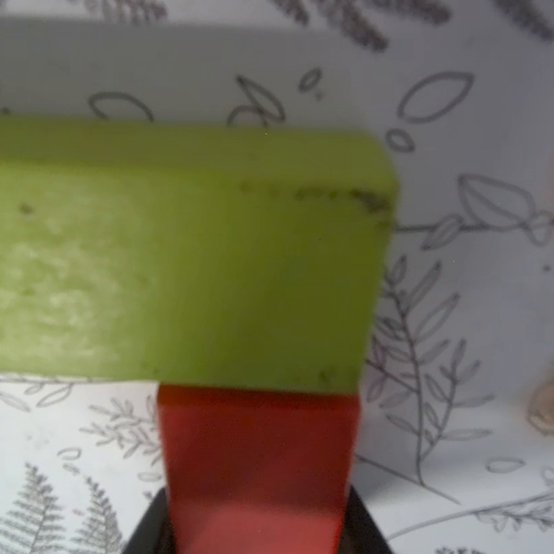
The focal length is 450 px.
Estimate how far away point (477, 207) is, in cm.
6.7
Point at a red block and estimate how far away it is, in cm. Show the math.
Position in the image: (258, 453)
Endpoints: (169, 502), (344, 512)
Span in the image = √((344 - 169)² + (512 - 502)²) = 175 px
True span ≈ 3.0 cm
Distance = focal length · true span / span in the image = 450 · 3.0 / 175 = 7.7 cm
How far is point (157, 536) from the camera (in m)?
0.079
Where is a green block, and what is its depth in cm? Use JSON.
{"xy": [78, 247], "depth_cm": 5.4}
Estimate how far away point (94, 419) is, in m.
0.093
